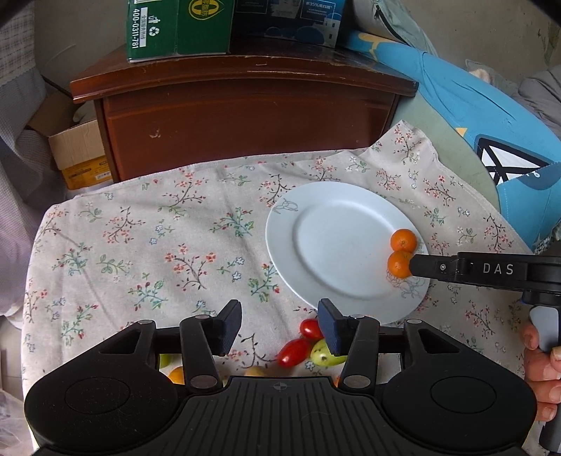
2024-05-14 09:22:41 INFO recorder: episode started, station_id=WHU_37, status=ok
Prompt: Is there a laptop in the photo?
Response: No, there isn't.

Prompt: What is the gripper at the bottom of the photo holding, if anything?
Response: It doesn't appear to be holding anything.

Prompt: Does point (117, 323) lie farther from the camera than the pale blue plate at (280, 239)?
Response: No

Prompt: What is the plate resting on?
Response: A floral cloth.

Prompt: Depth check: which is nearer the camera, the floral cloth at (157, 245) or the dark wooden cabinet at (245, 116)?
Response: The floral cloth

Prompt: Which of these is closer to the viewer: point (221, 86) or the cardboard box at (77, 150)?
Response: Point (221, 86)

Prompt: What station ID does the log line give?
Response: The station ID in the log line is WHU_37.

Prompt: Find out if point (424, 155) is farther than 23 cm from the camera
Response: Yes

